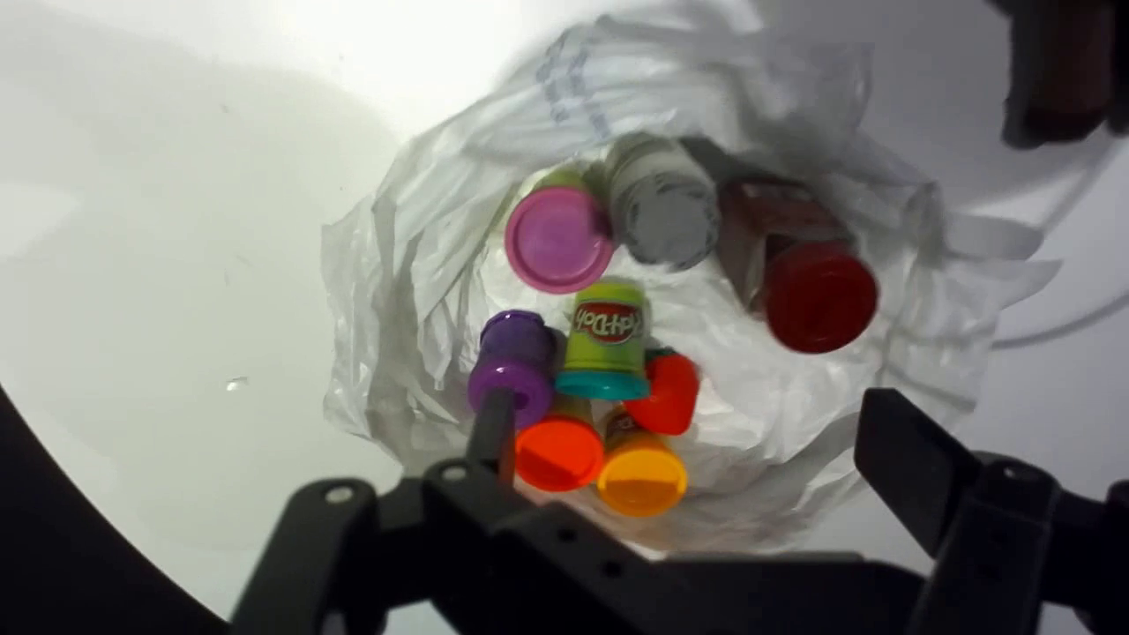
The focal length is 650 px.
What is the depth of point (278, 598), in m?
0.085
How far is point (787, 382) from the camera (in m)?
0.380
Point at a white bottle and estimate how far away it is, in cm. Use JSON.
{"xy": [666, 212], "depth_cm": 25.7}
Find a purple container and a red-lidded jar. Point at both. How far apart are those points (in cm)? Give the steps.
Purple container: at (515, 354), depth: about 33.6 cm
Red-lidded jar: at (820, 299), depth: about 25.1 cm
Gap in the image plane: about 12.8 cm
Depth gap = 33.6 - 25.1 = 8.5 cm
Distance = sqrt(gap in the image plane^2 + depth gap^2) = sqrt(12.8^2 + 8.5^2) = 15.4 cm
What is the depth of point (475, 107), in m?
0.263
